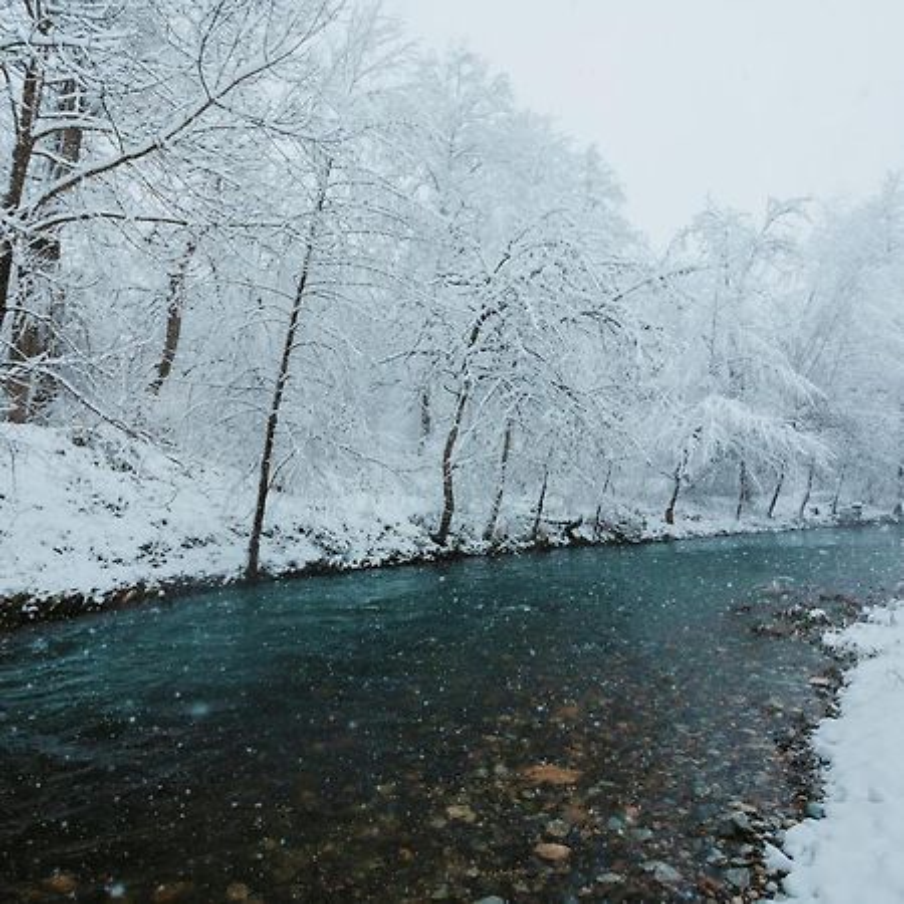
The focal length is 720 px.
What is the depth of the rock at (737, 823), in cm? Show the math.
Opposite edges: (720, 831), (754, 831)
Real size ≈ 29.9 cm
Size in the image = 754 − 720 = 34 px
Distance = focal length × real size / size in the image = 720 × 29.9 / 34 = 633.2 cm
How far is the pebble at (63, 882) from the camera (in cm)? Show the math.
Opposite edges: (44, 883), (77, 883)
Real size ≈ 23.8 cm
Size in the image = 77 − 44 = 33 px
Distance = focal length × real size / size in the image = 720 × 23.8 / 33 = 519.3 cm
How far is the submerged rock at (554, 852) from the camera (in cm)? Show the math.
Opposite edges: (534, 849), (570, 854)
Real size ≈ 29.9 cm
Size in the image = √((570 − 534)² + (854 − 849)²) = 36 px
Distance = focal length × real size / size in the image = 720 × 29.9 / 36 = 598.0 cm
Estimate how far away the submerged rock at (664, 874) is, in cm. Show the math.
Opposite edges: (643, 863), (680, 881)
Real size ≈ 32.7 cm
Size in the image = √((680 − 643)² + (881 − 863)²) = 41 px
Distance = focal length × real size / size in the image = 720 × 32.7 / 41 = 574.2 cm
